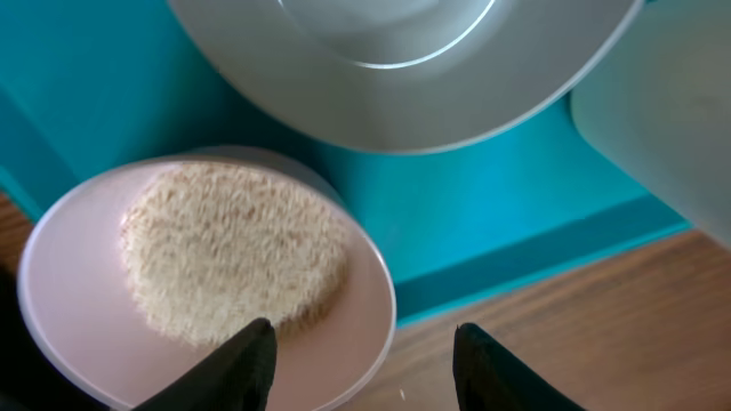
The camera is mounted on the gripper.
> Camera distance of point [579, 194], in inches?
7 in
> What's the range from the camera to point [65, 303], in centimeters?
12 cm
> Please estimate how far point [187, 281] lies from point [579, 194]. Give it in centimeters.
18 cm
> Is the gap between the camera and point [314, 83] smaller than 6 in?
Yep
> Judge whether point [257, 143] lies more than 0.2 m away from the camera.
Nope
